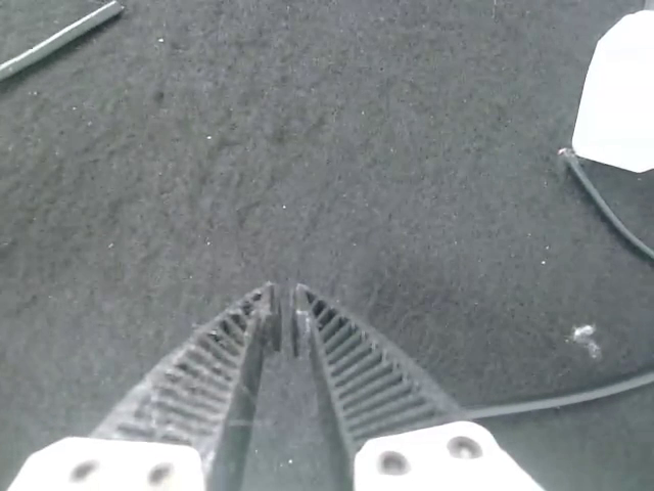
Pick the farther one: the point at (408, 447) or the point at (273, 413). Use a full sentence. Of the point at (408, 447) and the point at (273, 413), the one sitting further away is the point at (273, 413).
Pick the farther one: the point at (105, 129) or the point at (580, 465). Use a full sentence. Of the point at (105, 129) and the point at (580, 465), the one sitting further away is the point at (105, 129).
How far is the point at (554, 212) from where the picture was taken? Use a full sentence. In this image, the depth of the point at (554, 212) is roughly 169mm.
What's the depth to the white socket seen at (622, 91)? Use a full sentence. The z-distance from the camera to the white socket seen at (622, 91) is 163mm.
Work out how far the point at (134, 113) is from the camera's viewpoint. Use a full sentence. The z-distance from the camera to the point at (134, 113) is 181mm.
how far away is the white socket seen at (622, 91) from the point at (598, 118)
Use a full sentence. As the crow flies, the point at (598, 118) to the white socket seen at (622, 91) is 11mm.
